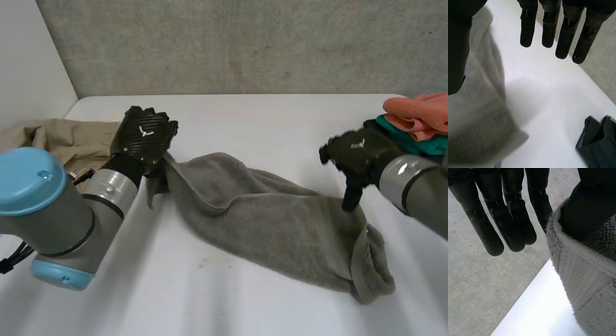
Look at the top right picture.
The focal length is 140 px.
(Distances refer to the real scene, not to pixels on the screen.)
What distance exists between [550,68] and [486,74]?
0.798 feet

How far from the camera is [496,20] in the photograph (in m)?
0.450

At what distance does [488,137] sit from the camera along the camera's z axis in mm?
210

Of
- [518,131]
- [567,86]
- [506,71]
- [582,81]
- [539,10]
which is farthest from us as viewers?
[539,10]

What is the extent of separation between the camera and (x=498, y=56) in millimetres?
343

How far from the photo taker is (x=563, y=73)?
19.84 inches

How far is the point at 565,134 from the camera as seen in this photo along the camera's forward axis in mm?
311

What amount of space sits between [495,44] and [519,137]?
0.246m

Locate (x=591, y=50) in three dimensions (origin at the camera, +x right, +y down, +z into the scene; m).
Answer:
(0.262, -0.148, 0.619)

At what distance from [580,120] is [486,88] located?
0.865 ft

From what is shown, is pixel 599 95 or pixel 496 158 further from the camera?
pixel 599 95

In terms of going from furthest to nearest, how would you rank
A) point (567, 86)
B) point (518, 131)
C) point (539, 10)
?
1. point (539, 10)
2. point (567, 86)
3. point (518, 131)

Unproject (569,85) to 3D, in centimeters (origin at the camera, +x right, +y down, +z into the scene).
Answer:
(12.5, 0.6, 46.7)

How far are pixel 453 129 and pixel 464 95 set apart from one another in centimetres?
6.0

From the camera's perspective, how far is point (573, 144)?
1.016 feet

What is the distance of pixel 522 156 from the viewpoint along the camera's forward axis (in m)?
0.224

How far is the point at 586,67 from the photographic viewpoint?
0.653m

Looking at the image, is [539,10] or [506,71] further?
[539,10]

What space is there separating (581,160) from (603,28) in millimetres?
512

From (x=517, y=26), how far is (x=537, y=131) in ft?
1.322

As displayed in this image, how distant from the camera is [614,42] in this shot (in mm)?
566

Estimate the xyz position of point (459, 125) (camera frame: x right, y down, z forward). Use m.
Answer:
(-0.106, 0.060, 0.194)
